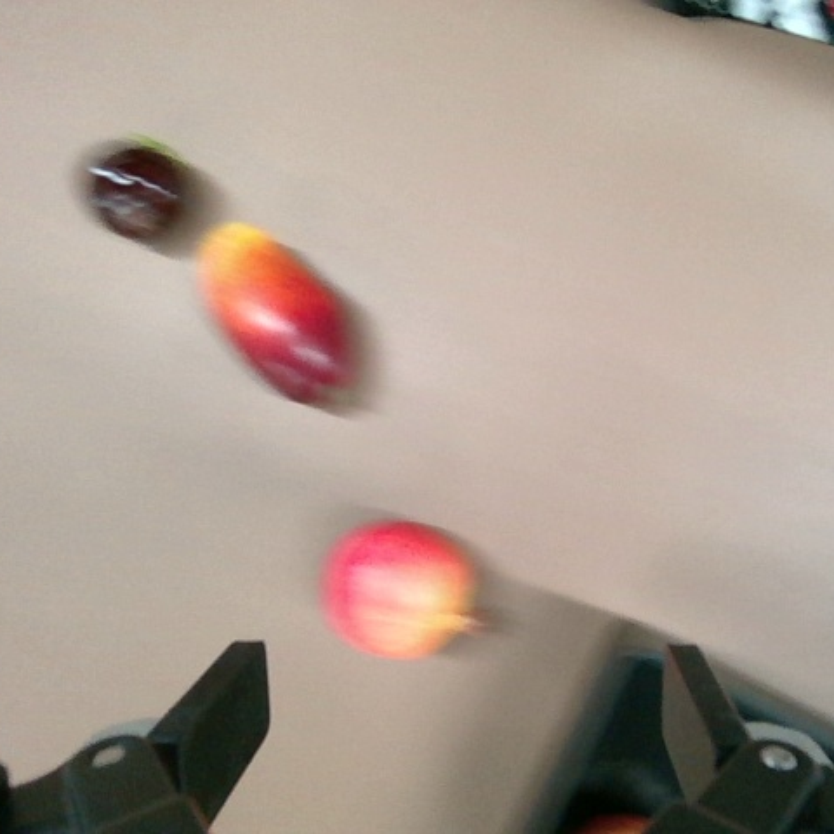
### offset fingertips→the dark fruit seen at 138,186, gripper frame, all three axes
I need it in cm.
left: 21.6; up: 18.5; forward: 26.1

